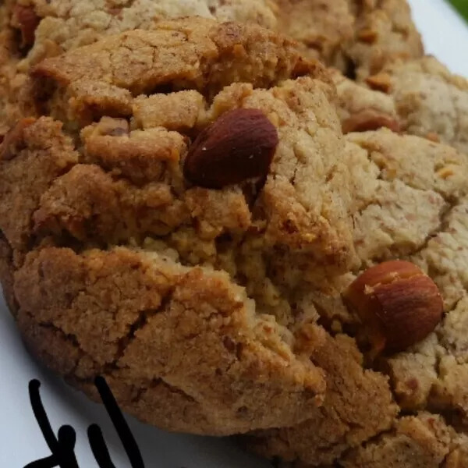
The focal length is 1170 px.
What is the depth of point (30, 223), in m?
0.186
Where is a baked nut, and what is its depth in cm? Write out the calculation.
Location: (395, 304)
Edge pixels: (356, 279), (433, 330)
Apparent span = sqrt((433 - 356)^2 + (330 - 279)^2) = 92 px
Physical span ≈ 1.5 cm
Distance = focal length * physical span / apparent span = 1170 * 1.5 / 92 = 19.1 cm
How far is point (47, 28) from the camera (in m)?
0.211
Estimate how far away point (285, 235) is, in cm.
18.1
